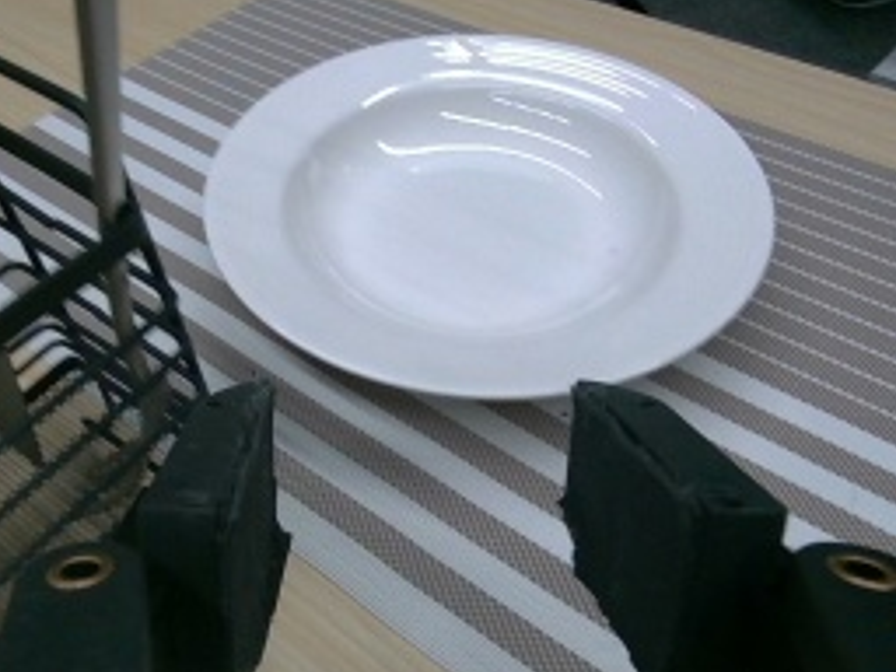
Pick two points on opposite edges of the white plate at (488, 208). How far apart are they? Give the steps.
Actual size ≈ 20.4 cm
Edges: (204, 217), (771, 217)
Size in the image = 771 - 204 = 567 px
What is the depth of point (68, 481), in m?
0.257
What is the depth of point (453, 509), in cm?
24.5
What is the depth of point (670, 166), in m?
0.300
